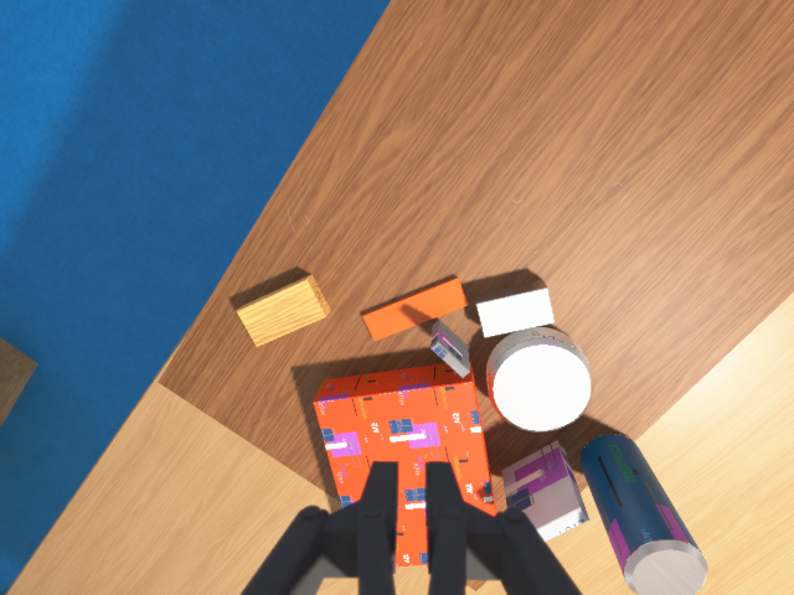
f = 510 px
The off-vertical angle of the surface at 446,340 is 1°.
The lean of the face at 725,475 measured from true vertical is 90°.
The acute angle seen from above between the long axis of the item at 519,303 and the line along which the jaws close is 15°.
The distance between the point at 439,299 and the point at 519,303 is 7 cm.
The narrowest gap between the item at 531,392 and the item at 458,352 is 2 cm.
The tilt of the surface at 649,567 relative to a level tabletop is 0°.
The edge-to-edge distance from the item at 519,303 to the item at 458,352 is 2 cm.
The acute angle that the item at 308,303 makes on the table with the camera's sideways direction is 25°.
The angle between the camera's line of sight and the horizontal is 72°.
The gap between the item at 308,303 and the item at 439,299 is 3 cm.
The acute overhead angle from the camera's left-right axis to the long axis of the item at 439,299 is 24°.
